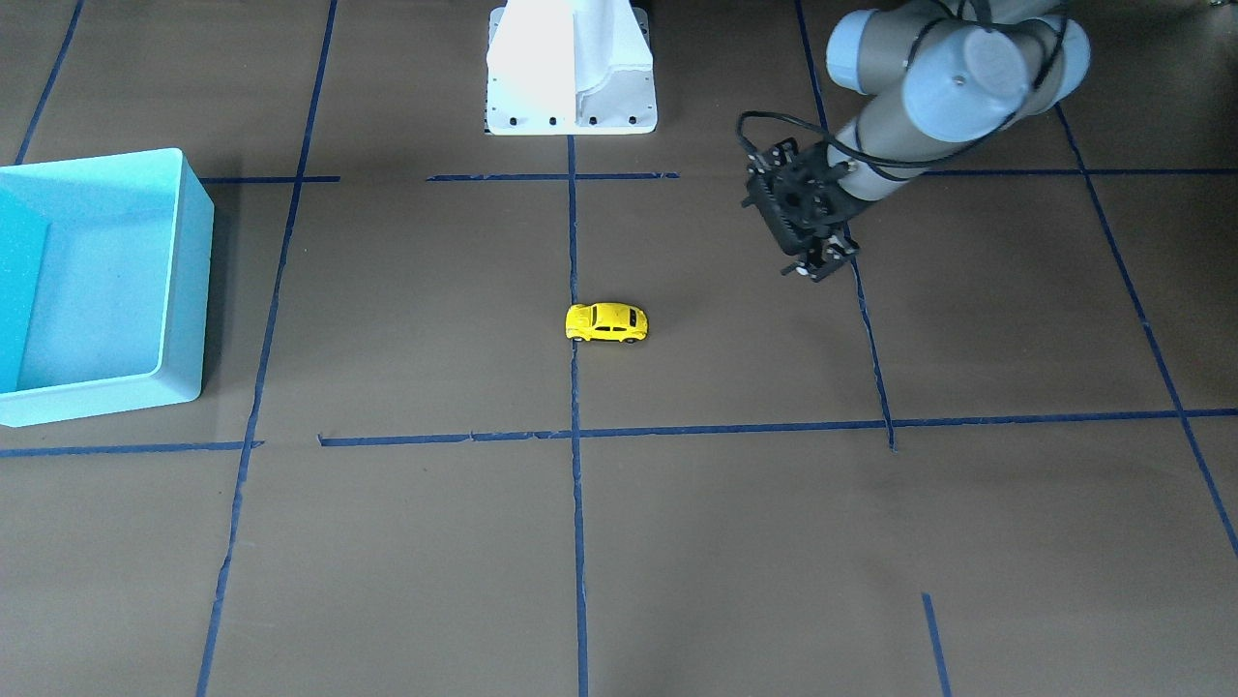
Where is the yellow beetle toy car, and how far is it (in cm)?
(626, 322), 86.6 cm
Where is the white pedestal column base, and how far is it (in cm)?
(554, 67), 100.4 cm
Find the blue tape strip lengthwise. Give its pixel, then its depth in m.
(581, 646), 0.735 m
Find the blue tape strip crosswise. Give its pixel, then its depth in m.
(1120, 420), 0.876 m
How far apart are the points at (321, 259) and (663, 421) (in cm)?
51.9
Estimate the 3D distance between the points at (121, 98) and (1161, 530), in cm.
155.6
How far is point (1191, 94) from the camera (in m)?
1.129
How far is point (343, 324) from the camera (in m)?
0.879
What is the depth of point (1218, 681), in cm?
75.0
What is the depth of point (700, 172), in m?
1.008
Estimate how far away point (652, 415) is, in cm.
84.7
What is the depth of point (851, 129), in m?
0.571
